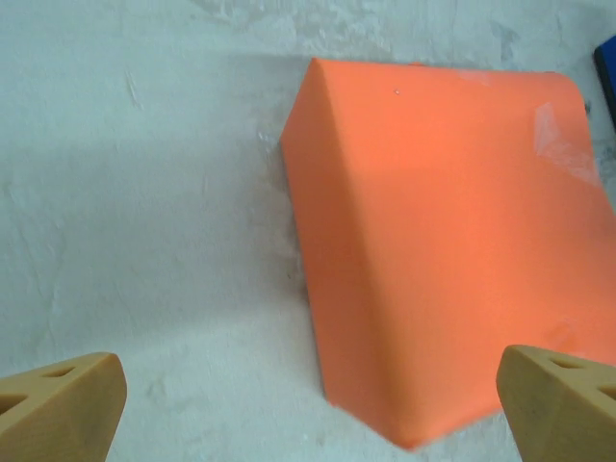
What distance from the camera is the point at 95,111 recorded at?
191 millimetres

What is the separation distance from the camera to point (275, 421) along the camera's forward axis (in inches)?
6.98

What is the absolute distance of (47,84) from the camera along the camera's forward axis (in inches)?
7.38

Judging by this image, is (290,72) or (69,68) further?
(290,72)

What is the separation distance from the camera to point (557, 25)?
13.99 inches

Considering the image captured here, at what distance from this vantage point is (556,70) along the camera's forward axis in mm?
334

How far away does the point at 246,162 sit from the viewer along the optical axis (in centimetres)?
21.1

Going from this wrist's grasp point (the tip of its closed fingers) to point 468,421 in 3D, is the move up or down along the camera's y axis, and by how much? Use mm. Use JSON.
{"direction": "down", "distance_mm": 34}

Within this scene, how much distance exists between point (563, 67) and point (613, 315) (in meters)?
0.271

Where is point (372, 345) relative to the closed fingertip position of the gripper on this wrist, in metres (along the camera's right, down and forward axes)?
(0.024, 0.009, 0.044)

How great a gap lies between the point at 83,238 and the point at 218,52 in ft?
0.434

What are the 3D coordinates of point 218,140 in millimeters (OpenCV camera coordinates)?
(-48, -49, 209)

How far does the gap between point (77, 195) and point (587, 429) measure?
20.0 centimetres

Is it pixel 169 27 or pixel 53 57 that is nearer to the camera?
pixel 53 57

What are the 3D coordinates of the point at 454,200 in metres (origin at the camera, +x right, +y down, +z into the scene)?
(0.062, -0.011, 0.155)

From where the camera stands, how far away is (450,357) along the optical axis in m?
0.134

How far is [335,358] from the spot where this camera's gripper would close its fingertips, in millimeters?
82

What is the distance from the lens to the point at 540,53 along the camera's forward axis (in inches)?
13.13

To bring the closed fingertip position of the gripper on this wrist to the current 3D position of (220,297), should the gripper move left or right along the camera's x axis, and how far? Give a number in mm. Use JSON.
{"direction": "left", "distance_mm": 42}

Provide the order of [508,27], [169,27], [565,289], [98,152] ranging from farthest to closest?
[508,27] > [169,27] > [98,152] > [565,289]

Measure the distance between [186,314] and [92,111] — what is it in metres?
0.115

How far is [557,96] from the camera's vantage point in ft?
0.636

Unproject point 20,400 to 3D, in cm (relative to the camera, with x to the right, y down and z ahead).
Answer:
(-5.4, 3.3, 7.1)

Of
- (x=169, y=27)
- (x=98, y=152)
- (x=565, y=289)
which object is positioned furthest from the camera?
(x=169, y=27)

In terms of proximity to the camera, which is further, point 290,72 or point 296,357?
point 290,72

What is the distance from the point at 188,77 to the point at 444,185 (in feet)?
0.504

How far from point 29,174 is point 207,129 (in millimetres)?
88
